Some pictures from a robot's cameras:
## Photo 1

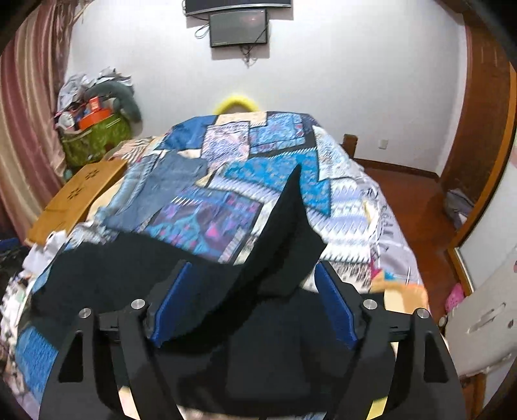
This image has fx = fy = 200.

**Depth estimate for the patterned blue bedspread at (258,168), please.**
around 0.458 m

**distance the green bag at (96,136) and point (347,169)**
around 1.613 m

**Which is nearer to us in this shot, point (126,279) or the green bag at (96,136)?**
point (126,279)

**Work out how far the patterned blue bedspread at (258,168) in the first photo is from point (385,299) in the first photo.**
around 0.378 m

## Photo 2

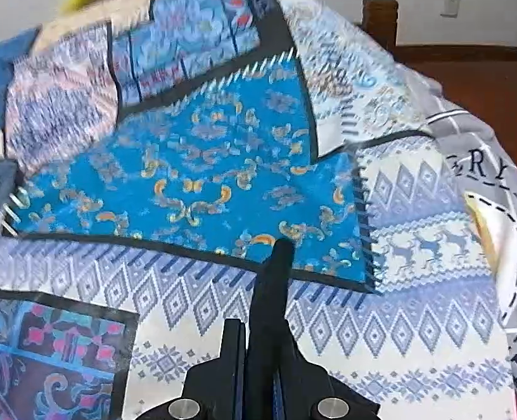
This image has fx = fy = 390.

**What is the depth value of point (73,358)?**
around 0.200 m

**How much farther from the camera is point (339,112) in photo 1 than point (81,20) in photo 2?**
0.782 m

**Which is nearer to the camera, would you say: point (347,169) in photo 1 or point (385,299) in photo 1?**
point (385,299) in photo 1

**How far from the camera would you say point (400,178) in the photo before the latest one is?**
around 1.480 m

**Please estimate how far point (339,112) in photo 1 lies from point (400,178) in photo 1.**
around 0.869 m

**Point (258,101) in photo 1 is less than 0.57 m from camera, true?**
no

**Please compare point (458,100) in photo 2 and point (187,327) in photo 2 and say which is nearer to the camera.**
point (187,327) in photo 2

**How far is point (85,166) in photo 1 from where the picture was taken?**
around 0.742 m

